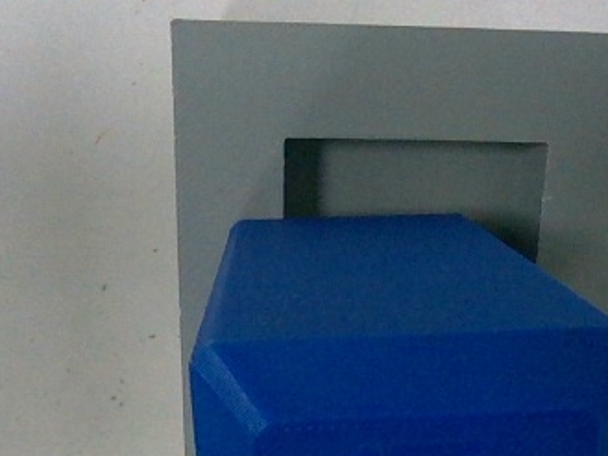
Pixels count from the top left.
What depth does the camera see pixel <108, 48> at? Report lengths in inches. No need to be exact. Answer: ~8 inches.
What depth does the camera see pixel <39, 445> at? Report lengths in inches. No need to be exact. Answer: ~9 inches.
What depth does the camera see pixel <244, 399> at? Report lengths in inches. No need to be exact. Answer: ~3 inches.
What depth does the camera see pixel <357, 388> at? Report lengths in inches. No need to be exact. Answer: ~3 inches.
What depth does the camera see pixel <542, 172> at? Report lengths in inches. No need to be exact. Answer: ~6 inches.
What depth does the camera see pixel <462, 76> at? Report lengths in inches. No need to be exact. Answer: ~5 inches.
